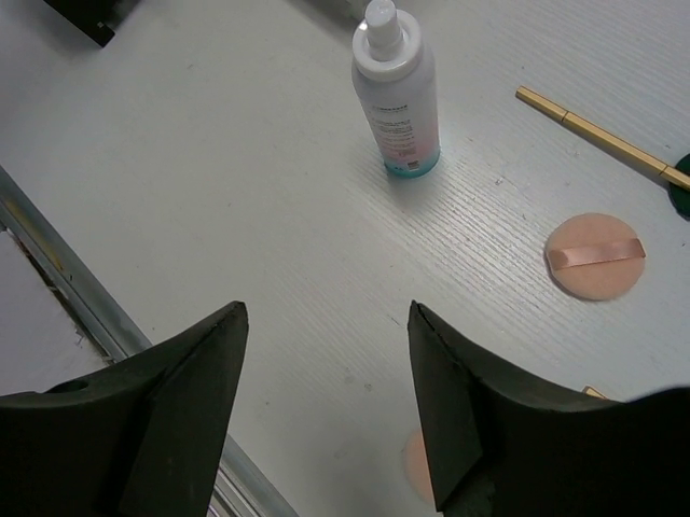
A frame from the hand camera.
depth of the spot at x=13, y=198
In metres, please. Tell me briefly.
The spot at x=13, y=198 appears at a camera distance of 0.425m.

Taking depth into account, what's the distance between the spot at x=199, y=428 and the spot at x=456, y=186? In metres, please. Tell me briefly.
The distance of the spot at x=199, y=428 from the spot at x=456, y=186 is about 0.267m.

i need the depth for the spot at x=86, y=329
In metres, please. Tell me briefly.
The spot at x=86, y=329 has a depth from the camera of 0.380m.

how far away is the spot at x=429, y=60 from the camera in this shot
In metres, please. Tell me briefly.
Along the camera's viewing axis, the spot at x=429, y=60 is 0.212m out.

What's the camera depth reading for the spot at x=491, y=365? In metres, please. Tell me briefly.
The spot at x=491, y=365 lies at roughly 0.090m from the camera.

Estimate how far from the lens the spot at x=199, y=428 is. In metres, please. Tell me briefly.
The range from the camera to the spot at x=199, y=428 is 0.103m.

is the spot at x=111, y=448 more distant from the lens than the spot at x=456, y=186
no

